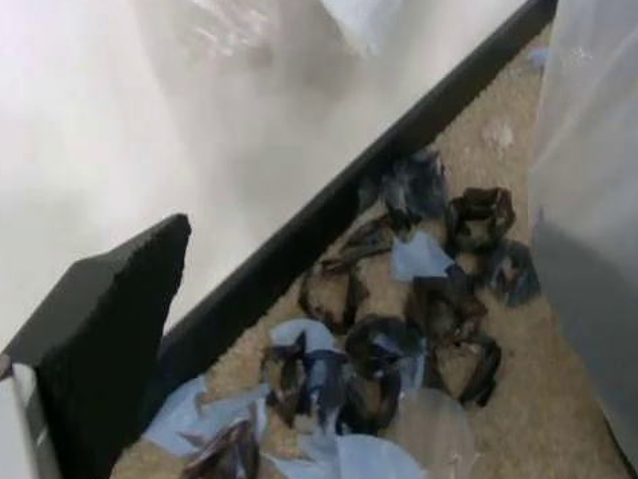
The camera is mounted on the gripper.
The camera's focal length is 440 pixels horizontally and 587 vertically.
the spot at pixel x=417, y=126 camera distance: 48.5cm
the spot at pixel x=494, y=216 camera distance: 43.5cm
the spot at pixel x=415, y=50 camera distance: 44.6cm
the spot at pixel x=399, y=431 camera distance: 33.7cm
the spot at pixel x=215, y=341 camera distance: 36.6cm
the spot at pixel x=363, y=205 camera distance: 45.1cm
